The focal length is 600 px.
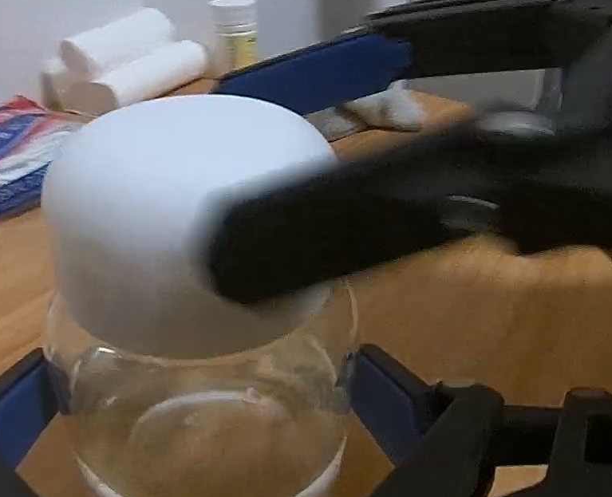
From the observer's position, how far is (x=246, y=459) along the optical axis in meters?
0.115

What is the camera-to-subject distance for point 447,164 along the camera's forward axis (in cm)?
7.9

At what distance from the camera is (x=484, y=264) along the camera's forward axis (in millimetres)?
280

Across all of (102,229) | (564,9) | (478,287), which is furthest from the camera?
(478,287)

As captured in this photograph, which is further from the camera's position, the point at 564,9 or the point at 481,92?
the point at 481,92

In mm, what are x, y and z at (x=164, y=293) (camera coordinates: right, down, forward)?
(-23, 8, 97)

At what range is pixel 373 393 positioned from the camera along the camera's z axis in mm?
124

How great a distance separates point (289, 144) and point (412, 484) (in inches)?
2.60

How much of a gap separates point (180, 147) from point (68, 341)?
4.6cm

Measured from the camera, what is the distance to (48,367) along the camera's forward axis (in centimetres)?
12.0

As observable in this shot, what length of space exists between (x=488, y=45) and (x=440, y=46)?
1.3 cm

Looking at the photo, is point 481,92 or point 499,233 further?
point 481,92

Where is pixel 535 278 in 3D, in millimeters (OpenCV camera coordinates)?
(110, 15, 271)

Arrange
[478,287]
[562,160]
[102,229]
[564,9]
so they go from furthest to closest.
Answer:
[478,287] > [564,9] > [102,229] > [562,160]

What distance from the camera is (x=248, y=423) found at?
113 mm

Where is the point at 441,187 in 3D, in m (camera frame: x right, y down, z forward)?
(0.018, -0.008, 0.078)

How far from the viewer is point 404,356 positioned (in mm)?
228

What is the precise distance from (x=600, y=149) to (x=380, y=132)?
345mm

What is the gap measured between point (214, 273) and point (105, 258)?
22 mm

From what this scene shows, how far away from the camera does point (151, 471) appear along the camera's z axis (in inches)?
4.51

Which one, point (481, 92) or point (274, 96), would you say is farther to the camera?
point (481, 92)

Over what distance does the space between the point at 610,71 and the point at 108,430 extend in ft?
0.375

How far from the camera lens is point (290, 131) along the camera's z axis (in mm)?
116
